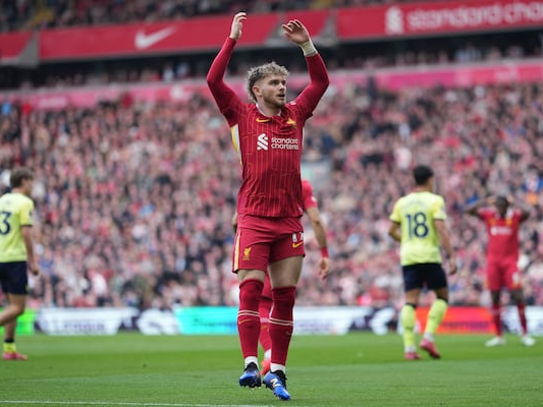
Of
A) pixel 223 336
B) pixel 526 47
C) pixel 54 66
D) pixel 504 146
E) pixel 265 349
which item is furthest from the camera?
pixel 54 66

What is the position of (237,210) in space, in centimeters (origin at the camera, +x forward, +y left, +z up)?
(976, 29, -6)

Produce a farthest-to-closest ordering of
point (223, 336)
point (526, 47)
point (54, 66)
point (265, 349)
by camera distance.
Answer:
point (54, 66), point (526, 47), point (223, 336), point (265, 349)

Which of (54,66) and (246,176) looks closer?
(246,176)

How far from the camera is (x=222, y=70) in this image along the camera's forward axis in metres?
9.52

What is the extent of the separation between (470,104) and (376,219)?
6.03 metres

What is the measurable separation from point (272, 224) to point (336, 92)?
2997 centimetres

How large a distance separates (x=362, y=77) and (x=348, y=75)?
49cm

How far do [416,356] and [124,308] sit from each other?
1516 cm

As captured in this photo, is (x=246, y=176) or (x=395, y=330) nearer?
(x=246, y=176)

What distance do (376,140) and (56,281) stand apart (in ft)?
34.9

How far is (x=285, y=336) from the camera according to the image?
9.71 meters

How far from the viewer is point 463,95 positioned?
35.9m

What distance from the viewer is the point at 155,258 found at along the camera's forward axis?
33352mm

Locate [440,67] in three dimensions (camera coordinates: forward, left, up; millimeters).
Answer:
(38532, -5721, 4601)

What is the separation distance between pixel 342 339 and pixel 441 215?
773 centimetres

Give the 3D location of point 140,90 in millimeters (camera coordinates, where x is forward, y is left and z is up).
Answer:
(43496, 5003, 4325)

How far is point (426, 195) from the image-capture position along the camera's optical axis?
51.9 feet

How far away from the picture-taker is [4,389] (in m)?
10.9

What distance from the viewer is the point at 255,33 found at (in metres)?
41.5

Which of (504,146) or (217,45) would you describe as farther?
(217,45)

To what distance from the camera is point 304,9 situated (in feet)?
134

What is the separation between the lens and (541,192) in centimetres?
2946
